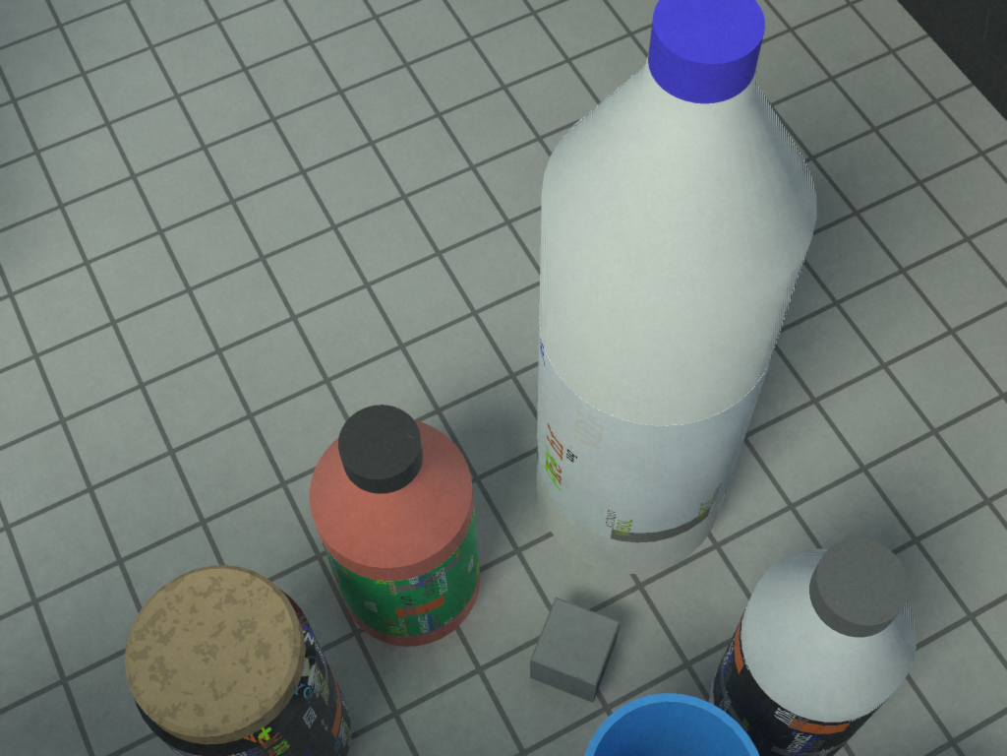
**How far does the camera sit from the cube near (573, 650)? No need to be exact.**
56 centimetres

**Taking 100 centimetres as the threshold, is the jar near (233, 669) beyond it from the camera? (Y/N)**
N

**From the camera, how far is the bottle near (664, 289)? No need to be exact.**
40 centimetres

**So how far is the jar near (233, 669) from the cube near (573, 650)? No need to be exact.**
16 centimetres

**I'd like to know how much farther the point at (123, 87) is than the point at (749, 682) from where the camera is. No need to be exact.**
26 centimetres

**nearer the camera? the point at (733, 754) or the point at (771, 6)**
The point at (733, 754)

**From the camera's point of view, is the point at (793, 311) more than 49 centimetres away? (Y/N)**
Y

**need distance the bottle near (664, 289) to the point at (733, 754)
No need to be exact.**
19 centimetres

